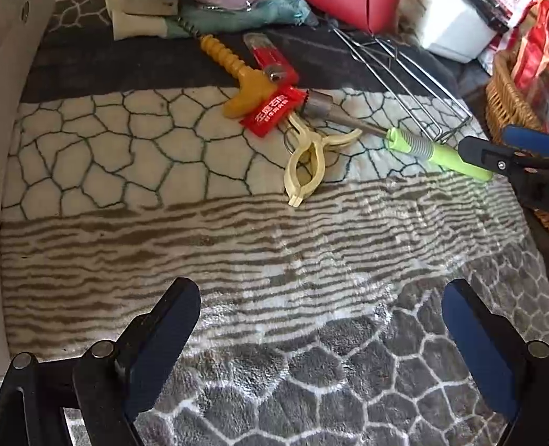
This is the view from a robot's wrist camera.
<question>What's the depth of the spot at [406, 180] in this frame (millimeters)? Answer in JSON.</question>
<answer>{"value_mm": 242}</answer>
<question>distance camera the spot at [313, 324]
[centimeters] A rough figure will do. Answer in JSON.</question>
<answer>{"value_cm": 18}</answer>
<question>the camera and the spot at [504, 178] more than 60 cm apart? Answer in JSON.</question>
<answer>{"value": false}</answer>
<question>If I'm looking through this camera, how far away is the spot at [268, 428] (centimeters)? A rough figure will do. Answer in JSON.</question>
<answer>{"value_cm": 15}</answer>
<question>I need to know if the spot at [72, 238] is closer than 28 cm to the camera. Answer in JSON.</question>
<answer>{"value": true}</answer>
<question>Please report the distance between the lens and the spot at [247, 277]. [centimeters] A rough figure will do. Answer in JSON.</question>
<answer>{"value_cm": 18}</answer>
